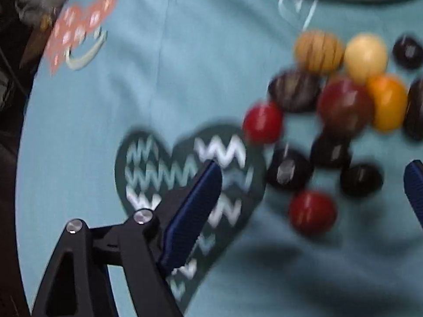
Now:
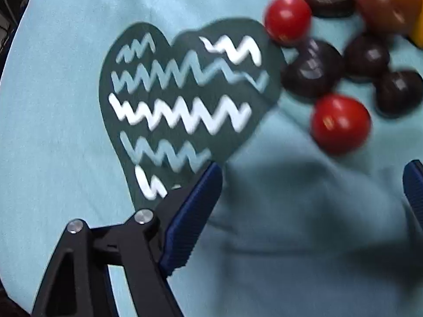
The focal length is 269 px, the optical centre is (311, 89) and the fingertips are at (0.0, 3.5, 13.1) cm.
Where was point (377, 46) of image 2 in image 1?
[339, 143]
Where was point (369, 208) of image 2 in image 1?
[339, 275]
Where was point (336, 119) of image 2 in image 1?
[308, 211]
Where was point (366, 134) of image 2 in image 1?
[335, 218]
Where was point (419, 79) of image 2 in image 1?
[376, 169]
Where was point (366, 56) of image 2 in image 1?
[330, 154]
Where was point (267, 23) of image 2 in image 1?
[246, 132]
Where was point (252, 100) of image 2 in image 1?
[242, 197]
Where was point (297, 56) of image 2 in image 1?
[274, 159]
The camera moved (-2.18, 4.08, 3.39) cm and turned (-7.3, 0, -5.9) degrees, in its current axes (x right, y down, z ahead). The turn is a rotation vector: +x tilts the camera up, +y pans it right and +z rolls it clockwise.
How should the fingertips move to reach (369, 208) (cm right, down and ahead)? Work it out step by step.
Match in image 1: (339, 275)
Lens distortion: noticeable, but triangulation still works here
Corrected for the turn = (339, 275) rotated by (7.3, 0, 5.9) degrees = (321, 230)
Disparity in x = 321 - 369 = -48 px
Pixels from centre = 321 - 311 = 10 px
Depth = (focal length * move right - pixels from centre * move ahead) / disparity = (269 * (-2.18) - 10 * 3.39) / (-48) = (-586.42 - 33.9) / (-48) = -620.32 / (-48) = 12.9 cm
Right of the camera: about 3.0 cm
Down from the camera: about 6.2 cm
Offset = (right, down, depth) - fingertips = (3.0, 6.2, 12.9) - (0.0, 3.5, 13.1) = (3.0, 2.7, -0.2) cm
Between the fingers? no
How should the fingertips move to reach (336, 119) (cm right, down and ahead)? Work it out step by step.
Match in image 1: (308, 211)
Lens distortion: too large to triangulate
Depth by eye: about 12.5 cm
Right of the camera = (x - centre x) * depth / focal length = (336 - 311) * 12.5 / 269 = 1.2 cm
Down from the camera = (y - centre y) * depth / focal length = (119 - 89) * 12.5 / 269 = 1.4 cm
Offset = (right, down, depth) - fingertips = (1.2, 1.4, 12.5) - (0.0, 3.5, 13.1) = (1.2, -2.1, -0.6) cm
Between the fingers? no
